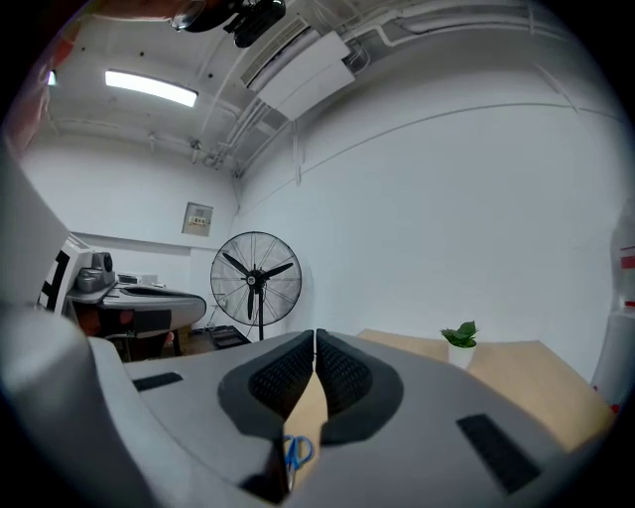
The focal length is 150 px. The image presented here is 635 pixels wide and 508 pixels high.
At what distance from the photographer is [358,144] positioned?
0.989 metres

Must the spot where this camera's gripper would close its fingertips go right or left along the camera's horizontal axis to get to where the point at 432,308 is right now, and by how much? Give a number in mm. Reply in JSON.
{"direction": "right", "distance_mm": 576}

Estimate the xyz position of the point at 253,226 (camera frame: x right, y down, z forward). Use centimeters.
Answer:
(-86.9, -39.2, 193.1)

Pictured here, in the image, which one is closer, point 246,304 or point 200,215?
point 246,304

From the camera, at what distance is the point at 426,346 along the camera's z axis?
51.8 cm

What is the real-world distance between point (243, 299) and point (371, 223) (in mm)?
1060

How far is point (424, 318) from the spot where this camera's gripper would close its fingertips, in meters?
0.802

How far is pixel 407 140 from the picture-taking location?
74.3cm

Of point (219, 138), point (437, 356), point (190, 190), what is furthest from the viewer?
point (190, 190)

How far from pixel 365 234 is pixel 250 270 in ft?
2.870

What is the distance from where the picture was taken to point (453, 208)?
579mm

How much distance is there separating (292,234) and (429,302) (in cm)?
116.1

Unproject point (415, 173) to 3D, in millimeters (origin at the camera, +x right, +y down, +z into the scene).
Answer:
(572, -481, 716)

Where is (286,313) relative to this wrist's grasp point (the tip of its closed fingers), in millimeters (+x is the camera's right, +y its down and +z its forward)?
(-227, 383, 969)

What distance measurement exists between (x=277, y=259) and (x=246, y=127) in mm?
1907

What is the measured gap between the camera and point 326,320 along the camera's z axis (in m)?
1.015

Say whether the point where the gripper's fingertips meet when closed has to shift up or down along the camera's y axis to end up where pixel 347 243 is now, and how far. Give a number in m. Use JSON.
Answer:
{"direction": "up", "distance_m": 0.131}

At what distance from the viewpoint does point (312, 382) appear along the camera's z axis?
0.370 m

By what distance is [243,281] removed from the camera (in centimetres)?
108.2

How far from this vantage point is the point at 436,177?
638 mm

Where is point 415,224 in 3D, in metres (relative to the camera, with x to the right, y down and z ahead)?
(0.526, -0.165, 0.710)

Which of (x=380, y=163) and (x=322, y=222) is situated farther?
(x=322, y=222)

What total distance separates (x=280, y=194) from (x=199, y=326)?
7.495 ft

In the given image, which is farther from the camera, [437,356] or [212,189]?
[212,189]

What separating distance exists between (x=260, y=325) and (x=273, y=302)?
233mm

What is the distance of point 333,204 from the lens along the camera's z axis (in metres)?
1.085

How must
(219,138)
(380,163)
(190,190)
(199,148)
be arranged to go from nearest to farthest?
(380,163)
(199,148)
(219,138)
(190,190)
